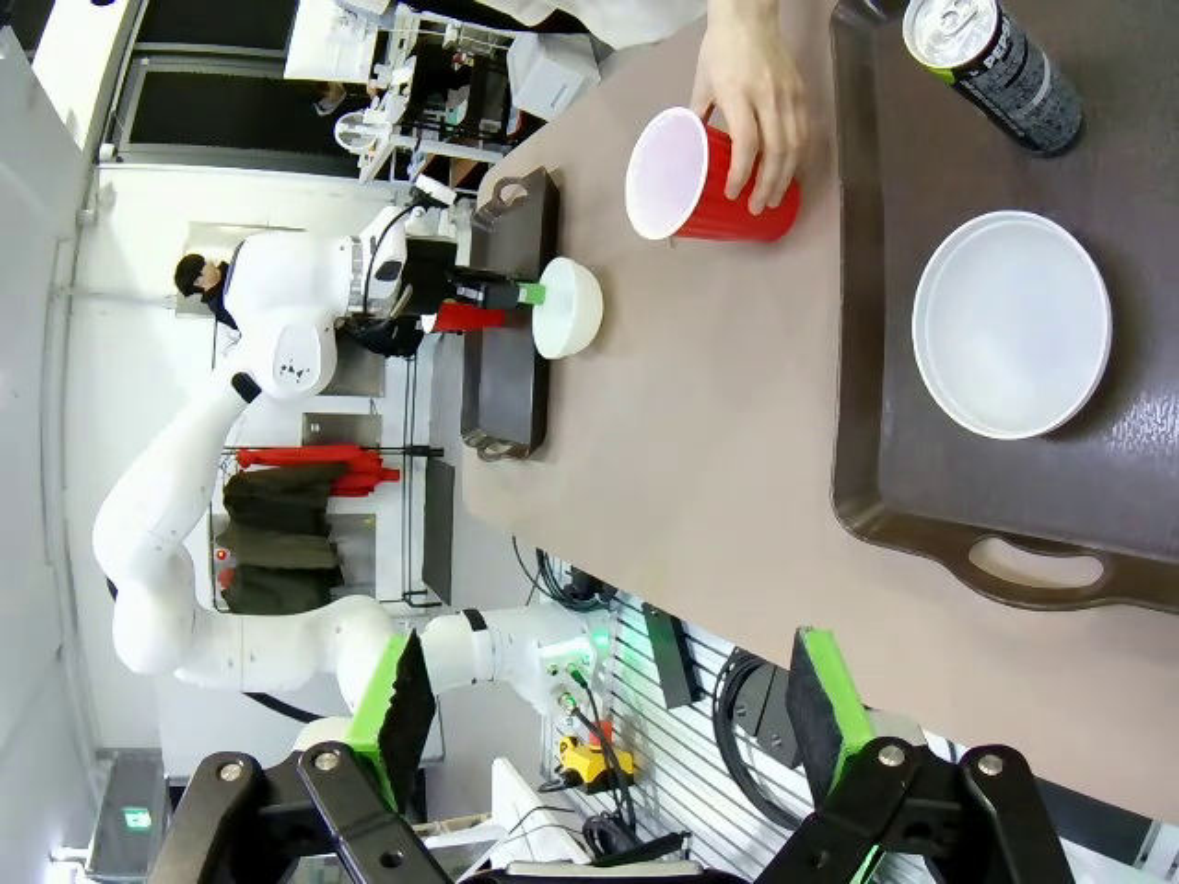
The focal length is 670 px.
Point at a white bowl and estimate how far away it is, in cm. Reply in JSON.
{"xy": [566, 321], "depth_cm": 70.6}
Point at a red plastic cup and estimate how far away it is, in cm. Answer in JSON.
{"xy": [677, 170], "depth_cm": 44.8}
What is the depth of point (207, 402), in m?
0.68
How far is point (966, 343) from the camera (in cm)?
34.4
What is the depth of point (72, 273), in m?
3.18
